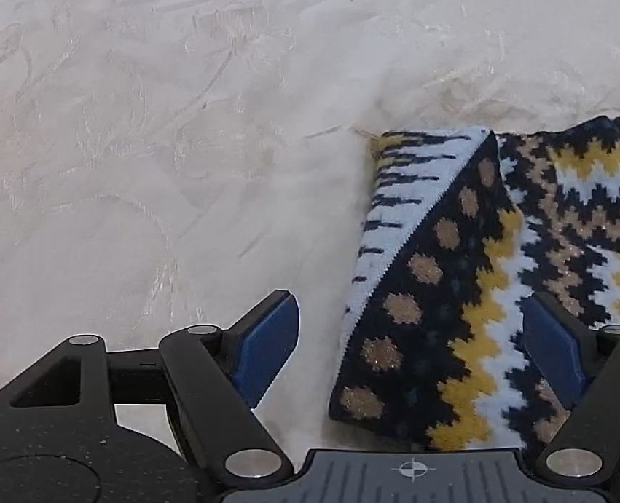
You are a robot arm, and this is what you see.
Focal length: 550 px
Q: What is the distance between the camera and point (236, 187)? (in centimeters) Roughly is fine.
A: 24 cm
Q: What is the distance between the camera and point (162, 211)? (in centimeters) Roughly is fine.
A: 23 cm
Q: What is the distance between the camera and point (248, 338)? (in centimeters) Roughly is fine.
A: 12 cm
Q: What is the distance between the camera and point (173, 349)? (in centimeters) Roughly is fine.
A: 10 cm
